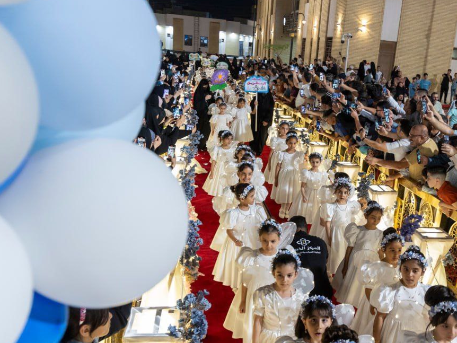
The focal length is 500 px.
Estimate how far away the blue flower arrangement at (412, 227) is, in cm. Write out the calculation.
Endpoints: (420, 215), (404, 241)
Physical size ≈ 35.3 cm
Size in the image = √((420 − 404)² + (241 − 215)²) = 31 px
Distance from the camera = focal length × physical size ÷ size in the image = 500 × 35.3 ÷ 31 = 569.4 cm
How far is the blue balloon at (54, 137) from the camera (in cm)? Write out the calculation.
Endpoints: (32, 148), (142, 121)
Physical size ≈ 38.4 cm
Size in the image = √((142 − 32)² + (148 − 121)²) = 113 px
Distance from the camera = focal length × physical size ÷ size in the image = 500 × 38.4 ÷ 113 = 169.9 cm
